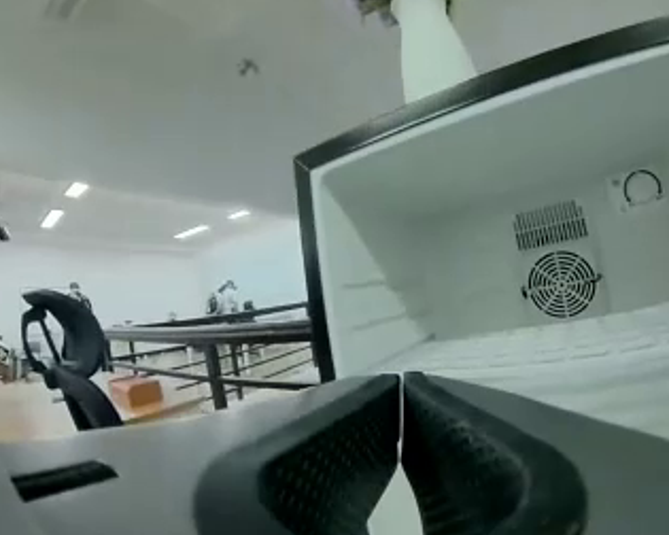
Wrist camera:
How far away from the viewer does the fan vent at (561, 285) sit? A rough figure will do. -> It's about 13 in away.
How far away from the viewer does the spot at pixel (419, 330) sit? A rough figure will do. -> It's about 15 in away.
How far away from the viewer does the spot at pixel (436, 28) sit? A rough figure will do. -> It's about 12 in away.
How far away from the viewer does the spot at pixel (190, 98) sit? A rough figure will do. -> It's about 104 in away.
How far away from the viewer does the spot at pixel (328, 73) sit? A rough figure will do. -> It's about 112 in away.
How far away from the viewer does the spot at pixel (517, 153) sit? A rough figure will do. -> It's about 10 in away.
